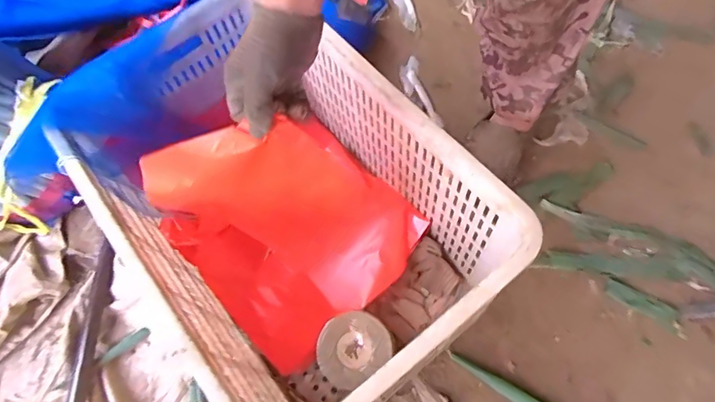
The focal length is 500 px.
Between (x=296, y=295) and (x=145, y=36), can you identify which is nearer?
(x=145, y=36)

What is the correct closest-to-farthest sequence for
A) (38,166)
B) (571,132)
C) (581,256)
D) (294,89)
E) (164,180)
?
1. (294,89)
2. (164,180)
3. (38,166)
4. (581,256)
5. (571,132)

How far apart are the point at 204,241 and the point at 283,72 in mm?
377

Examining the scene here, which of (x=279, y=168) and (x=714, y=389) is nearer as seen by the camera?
(x=279, y=168)

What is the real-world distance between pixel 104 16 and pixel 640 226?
105.9 cm

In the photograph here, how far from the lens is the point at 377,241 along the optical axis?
2.438 feet

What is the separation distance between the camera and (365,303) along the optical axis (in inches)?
28.58

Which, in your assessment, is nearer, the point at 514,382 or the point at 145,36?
the point at 145,36

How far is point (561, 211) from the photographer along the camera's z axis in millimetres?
845

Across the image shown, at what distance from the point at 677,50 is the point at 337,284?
839 millimetres

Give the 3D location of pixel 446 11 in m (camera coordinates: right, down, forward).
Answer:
(0.183, -0.389, 1.032)

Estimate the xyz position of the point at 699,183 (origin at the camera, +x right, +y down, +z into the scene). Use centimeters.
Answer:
(58.0, -3.0, 87.2)

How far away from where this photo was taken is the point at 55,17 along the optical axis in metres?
0.943

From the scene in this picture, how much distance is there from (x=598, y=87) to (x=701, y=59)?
0.243 meters

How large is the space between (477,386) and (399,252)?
0.223m

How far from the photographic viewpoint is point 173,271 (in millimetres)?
608

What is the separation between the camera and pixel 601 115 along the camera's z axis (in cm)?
94.0

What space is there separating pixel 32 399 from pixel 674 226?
3.468 ft

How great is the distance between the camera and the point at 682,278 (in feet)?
2.579

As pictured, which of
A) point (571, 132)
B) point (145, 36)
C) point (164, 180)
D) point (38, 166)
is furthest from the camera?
point (571, 132)

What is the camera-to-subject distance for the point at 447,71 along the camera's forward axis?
3.192 ft

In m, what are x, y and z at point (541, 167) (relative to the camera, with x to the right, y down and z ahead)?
(0.320, -0.059, 0.886)

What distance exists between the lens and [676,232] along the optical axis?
0.833 meters
